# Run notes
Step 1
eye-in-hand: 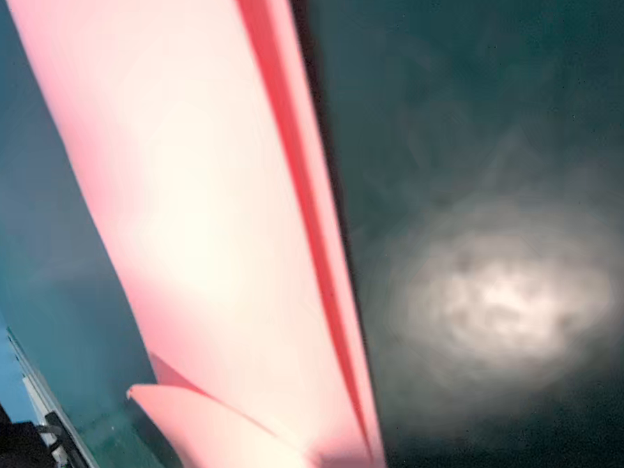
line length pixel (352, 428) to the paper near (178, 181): 2.1 inches
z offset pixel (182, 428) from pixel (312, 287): 2.9 inches
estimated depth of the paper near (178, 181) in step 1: 3.6 inches
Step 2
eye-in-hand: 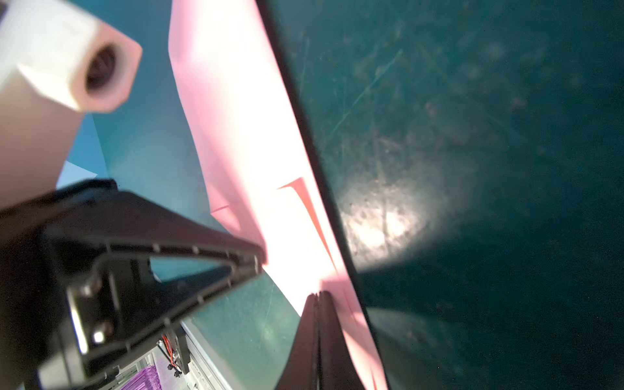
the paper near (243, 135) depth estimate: 4.2 inches
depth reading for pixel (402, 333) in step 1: 2.5 inches
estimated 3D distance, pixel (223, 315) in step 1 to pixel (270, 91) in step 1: 1.9 inches
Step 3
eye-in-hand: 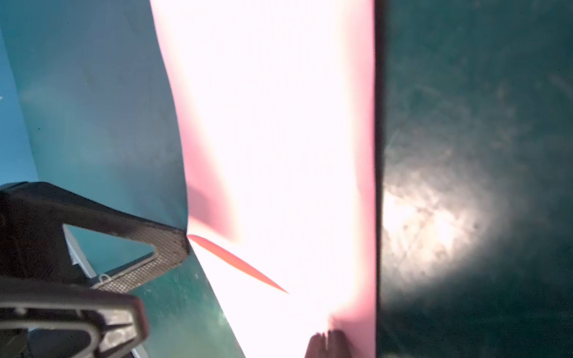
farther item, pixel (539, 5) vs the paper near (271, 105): The paper near (271, 105)
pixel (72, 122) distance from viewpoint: 11.2 inches
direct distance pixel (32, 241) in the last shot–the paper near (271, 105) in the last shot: 5.4 inches
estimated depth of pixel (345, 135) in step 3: 2.8 inches
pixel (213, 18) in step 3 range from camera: 3.8 inches
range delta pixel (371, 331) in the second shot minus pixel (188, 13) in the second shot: -1.0 inches
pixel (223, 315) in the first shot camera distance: 3.9 inches
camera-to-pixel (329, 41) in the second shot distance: 2.7 inches
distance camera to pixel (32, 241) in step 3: 6.2 inches
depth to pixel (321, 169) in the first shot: 2.6 inches
